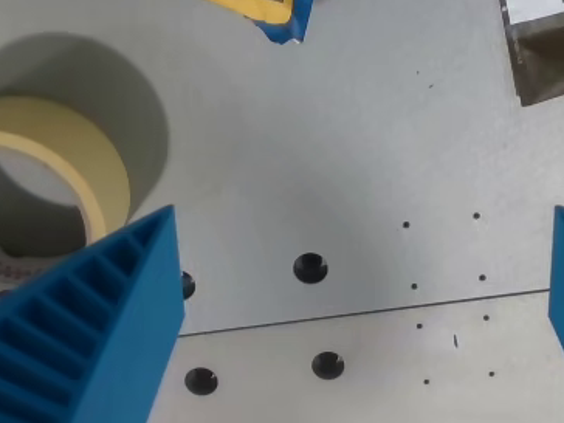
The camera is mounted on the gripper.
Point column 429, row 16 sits 42.8 cm from the camera.
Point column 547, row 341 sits 49.3 cm from the camera.
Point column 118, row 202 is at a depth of 45.8 cm.
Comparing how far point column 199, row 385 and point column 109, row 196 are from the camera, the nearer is point column 109, row 196.
